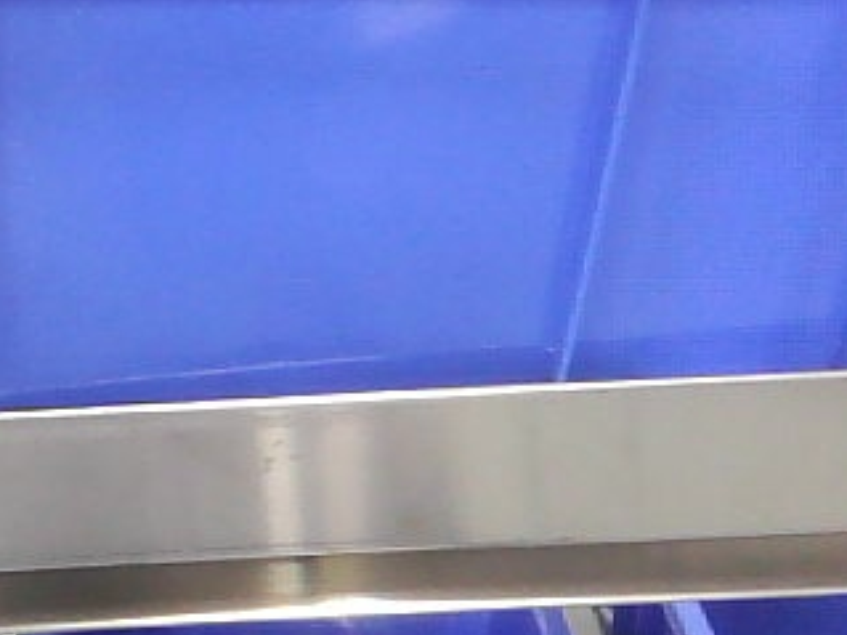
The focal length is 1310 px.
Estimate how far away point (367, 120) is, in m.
0.382
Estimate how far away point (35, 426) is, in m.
0.428
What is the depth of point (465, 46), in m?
0.373
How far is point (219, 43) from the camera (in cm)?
36.6
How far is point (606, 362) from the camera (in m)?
0.442
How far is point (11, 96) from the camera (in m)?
0.371
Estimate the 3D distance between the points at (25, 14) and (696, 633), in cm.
67.6
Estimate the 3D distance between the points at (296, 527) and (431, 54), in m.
0.172
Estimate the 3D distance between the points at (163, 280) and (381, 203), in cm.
7.1
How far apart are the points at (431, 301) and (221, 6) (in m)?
0.118
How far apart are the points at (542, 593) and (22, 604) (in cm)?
19.5
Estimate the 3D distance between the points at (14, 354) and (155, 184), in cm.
7.6
